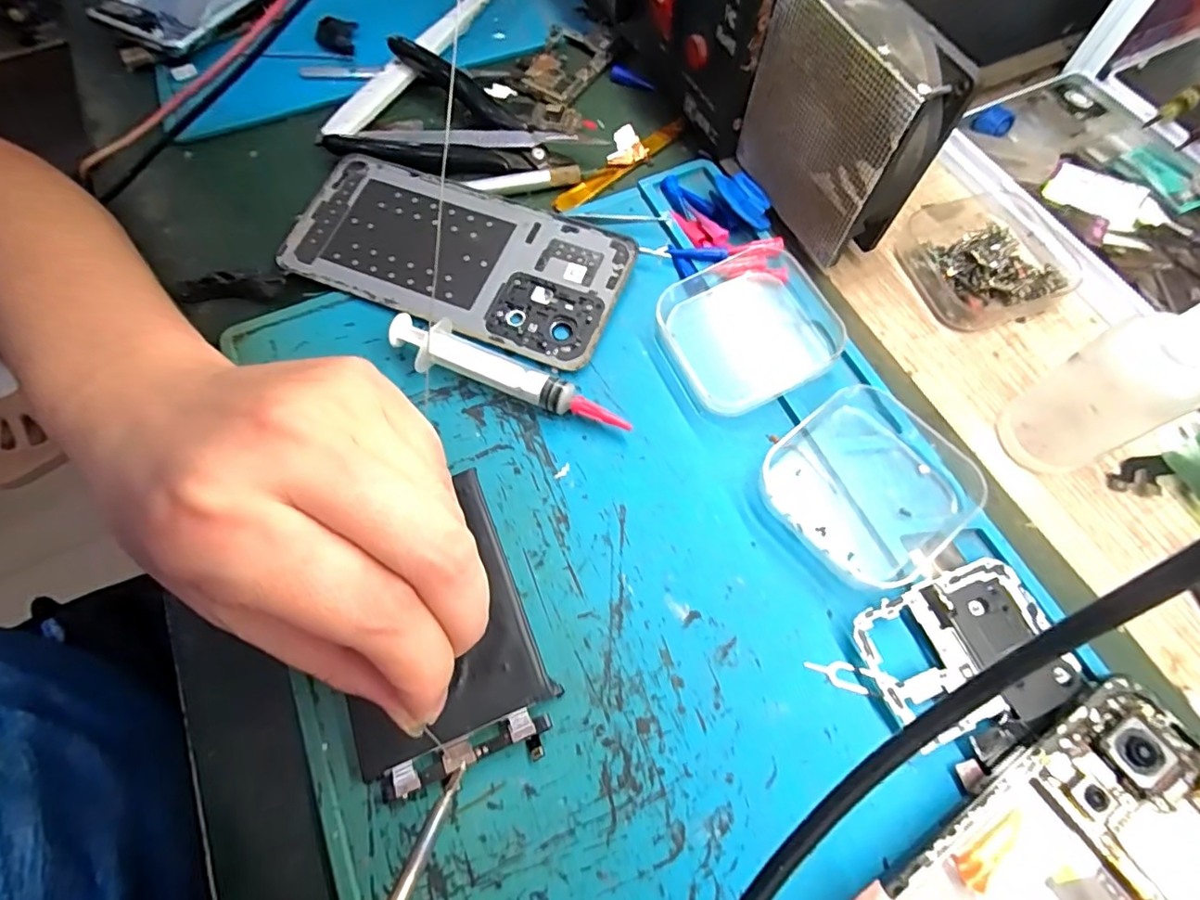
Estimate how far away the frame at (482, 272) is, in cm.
25.9
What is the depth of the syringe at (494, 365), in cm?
23.1
